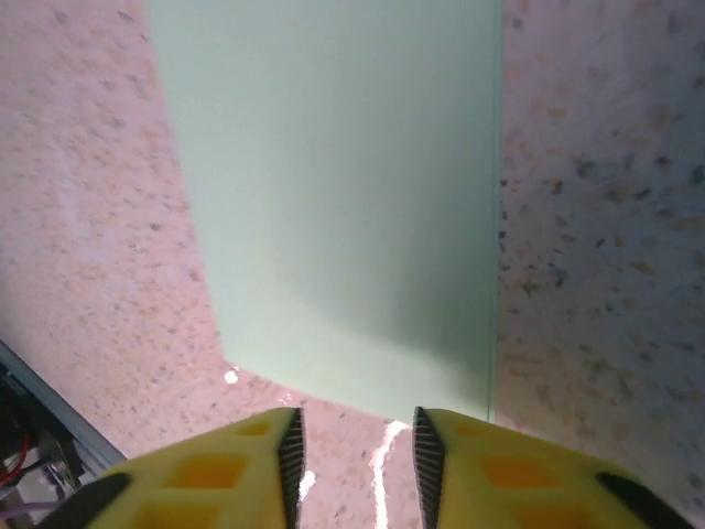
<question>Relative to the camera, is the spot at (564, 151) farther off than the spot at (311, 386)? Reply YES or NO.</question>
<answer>NO</answer>
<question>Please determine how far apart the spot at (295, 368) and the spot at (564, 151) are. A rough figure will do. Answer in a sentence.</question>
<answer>The real-world distance between the spot at (295, 368) and the spot at (564, 151) is approximately 0.10 meters.</answer>
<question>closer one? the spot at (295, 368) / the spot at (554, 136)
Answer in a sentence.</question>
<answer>Of the two, the spot at (295, 368) and the spot at (554, 136), the one nearest the camera is the spot at (554, 136).</answer>
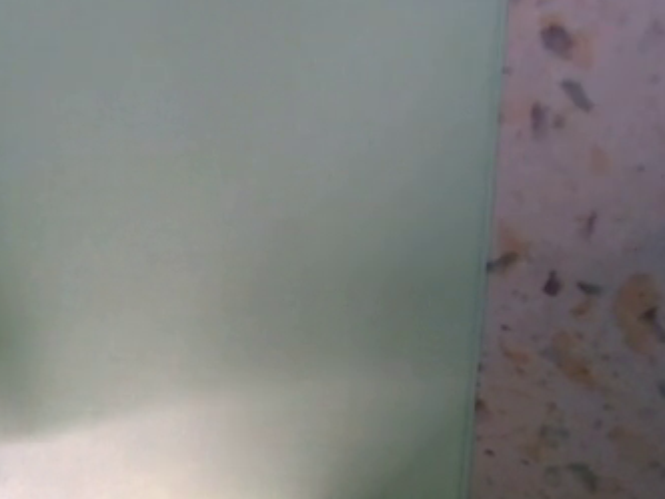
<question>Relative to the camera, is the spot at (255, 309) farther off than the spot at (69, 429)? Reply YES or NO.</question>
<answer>NO</answer>
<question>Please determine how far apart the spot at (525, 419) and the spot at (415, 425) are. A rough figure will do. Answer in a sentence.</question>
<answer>The real-world distance between the spot at (525, 419) and the spot at (415, 425) is approximately 0.01 meters.</answer>
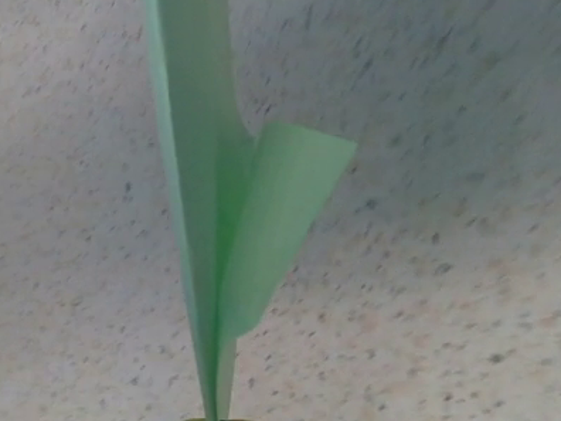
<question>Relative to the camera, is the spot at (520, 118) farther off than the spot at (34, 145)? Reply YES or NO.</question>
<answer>NO</answer>
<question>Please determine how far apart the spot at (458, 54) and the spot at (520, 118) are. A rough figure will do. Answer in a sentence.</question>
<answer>The real-world distance between the spot at (458, 54) and the spot at (520, 118) is approximately 0.03 meters.</answer>
